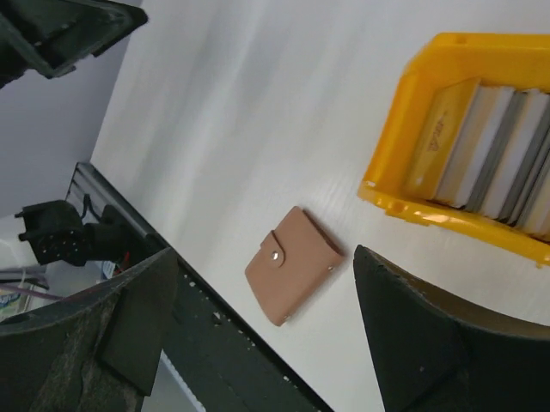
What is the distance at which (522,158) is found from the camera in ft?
0.70

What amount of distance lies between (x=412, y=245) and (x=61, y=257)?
47.1cm

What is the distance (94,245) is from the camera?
0.52 meters

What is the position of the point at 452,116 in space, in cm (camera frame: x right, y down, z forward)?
(13.1, -6.8, 24.6)

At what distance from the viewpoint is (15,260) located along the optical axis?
0.45 meters

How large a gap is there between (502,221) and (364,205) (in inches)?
4.79

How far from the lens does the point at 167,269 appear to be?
0.13 m

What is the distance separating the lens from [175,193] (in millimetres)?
515

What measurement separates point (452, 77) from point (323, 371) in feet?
0.92

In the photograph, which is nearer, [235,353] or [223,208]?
[235,353]

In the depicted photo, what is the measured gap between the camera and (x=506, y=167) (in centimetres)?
21.7

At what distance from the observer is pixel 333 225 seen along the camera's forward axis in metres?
0.34

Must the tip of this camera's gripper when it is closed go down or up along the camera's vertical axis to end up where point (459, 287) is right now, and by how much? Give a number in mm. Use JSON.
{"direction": "down", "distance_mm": 42}

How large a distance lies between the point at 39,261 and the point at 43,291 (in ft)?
1.25

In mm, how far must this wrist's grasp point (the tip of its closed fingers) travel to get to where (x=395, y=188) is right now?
168

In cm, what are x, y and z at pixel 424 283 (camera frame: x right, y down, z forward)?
(4.6, 2.3, 10.3)

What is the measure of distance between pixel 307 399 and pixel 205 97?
1.354 feet

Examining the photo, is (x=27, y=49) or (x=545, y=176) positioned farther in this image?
(x=27, y=49)

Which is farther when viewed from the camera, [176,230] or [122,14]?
[176,230]

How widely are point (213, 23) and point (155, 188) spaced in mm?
272

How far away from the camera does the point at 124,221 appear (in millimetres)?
585

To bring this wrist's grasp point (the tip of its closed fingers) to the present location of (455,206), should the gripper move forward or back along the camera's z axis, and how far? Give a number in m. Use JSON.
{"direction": "forward", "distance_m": 0.085}

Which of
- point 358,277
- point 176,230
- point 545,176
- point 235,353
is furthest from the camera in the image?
point 176,230

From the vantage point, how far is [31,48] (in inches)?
10.66

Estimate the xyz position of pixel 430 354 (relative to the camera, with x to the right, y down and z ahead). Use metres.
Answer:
(0.037, 0.035, 0.080)

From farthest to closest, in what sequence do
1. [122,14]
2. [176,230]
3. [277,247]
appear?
1. [176,230]
2. [277,247]
3. [122,14]

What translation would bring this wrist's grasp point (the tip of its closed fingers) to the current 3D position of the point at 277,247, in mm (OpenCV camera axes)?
(6, 21, 208)
